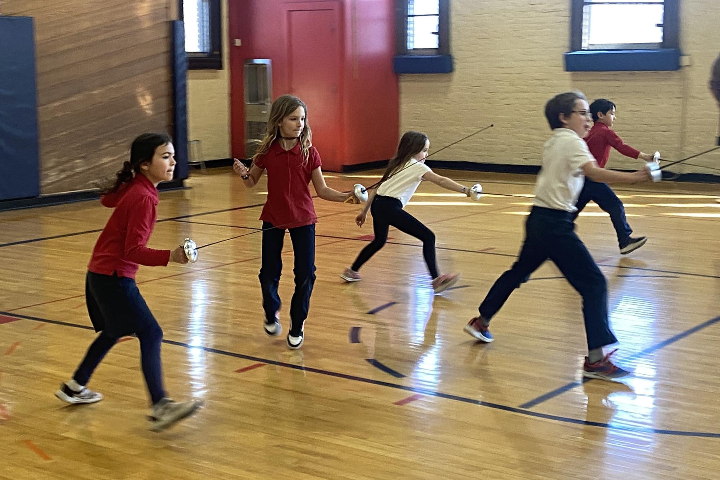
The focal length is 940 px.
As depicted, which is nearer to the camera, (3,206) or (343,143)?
(3,206)

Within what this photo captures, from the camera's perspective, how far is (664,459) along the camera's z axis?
2.97 metres

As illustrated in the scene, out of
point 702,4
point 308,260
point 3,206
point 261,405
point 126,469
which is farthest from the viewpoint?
point 702,4

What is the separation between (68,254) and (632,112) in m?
7.08

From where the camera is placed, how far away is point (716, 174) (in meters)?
10.6

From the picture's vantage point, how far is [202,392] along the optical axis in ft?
12.1

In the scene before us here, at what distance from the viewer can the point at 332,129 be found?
12.1 meters

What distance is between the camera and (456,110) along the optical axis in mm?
12367

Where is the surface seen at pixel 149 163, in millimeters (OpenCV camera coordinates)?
(-738, -269, 3277)

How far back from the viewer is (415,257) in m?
6.61

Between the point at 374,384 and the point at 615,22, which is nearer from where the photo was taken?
the point at 374,384

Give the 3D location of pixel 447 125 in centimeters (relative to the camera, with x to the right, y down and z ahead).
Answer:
(116, -153, 1246)

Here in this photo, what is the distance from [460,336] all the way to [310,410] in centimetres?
127

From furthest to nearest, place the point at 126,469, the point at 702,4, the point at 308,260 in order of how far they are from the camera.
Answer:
1. the point at 702,4
2. the point at 308,260
3. the point at 126,469

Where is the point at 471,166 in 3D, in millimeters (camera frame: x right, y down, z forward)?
(1485, -984, 12461)

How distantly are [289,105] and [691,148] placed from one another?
25.4 feet

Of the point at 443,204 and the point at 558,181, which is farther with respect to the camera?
the point at 443,204

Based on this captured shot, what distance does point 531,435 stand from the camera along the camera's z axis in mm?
3188

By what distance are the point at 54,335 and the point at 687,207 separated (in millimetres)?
6373

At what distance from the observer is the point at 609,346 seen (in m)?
4.32

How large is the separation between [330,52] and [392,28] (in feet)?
3.73

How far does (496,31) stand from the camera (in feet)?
39.0

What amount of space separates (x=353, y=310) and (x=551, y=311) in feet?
3.49
